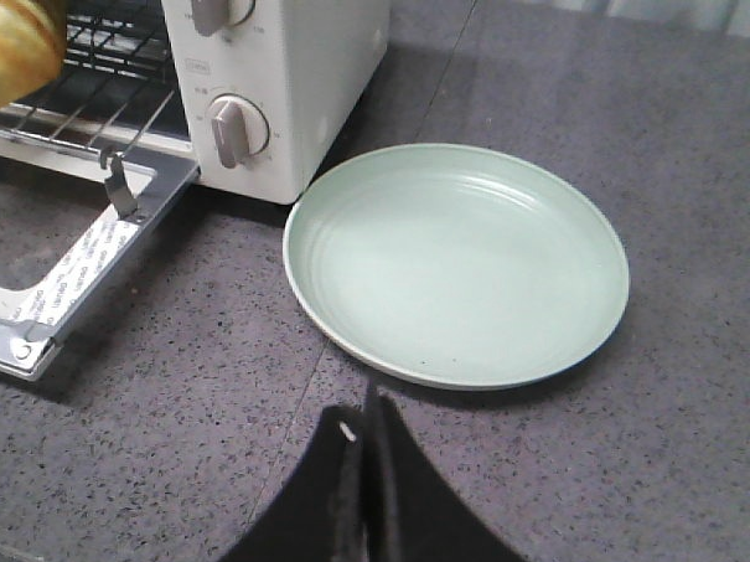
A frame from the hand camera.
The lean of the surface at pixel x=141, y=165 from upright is 83 deg.
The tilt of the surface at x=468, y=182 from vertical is 63 deg.
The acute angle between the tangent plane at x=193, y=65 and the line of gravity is 2 deg.
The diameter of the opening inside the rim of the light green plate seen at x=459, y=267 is 188 mm.
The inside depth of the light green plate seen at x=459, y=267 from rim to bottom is 24 mm.
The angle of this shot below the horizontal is 47 deg.
